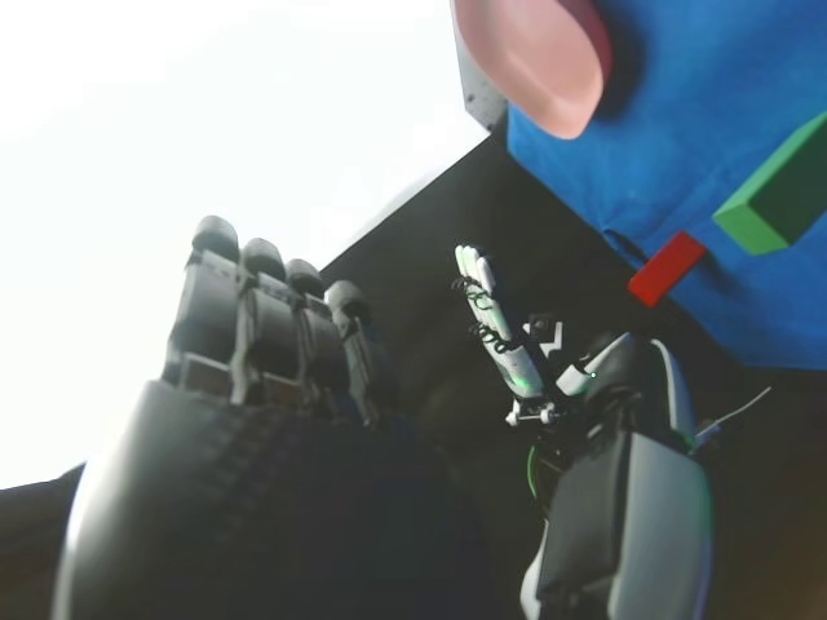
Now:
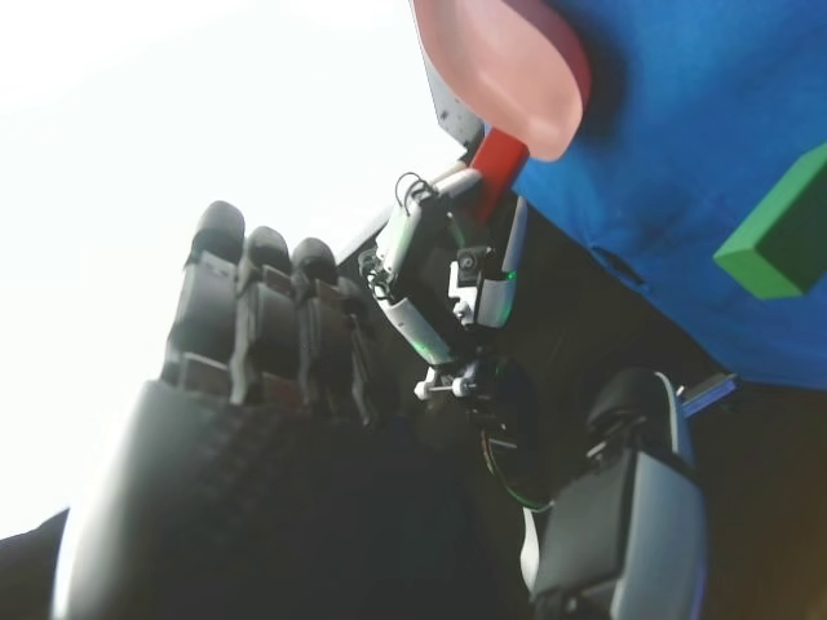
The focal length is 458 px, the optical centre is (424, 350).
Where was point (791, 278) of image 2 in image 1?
[779, 230]
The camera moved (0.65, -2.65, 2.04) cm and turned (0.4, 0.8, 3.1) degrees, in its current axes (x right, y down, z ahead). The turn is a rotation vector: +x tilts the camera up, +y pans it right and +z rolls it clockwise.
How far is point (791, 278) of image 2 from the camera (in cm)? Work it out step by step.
Match in image 1: (779, 230)
Lens distortion: too large to triangulate
Estimated depth ≈ 13.8 cm
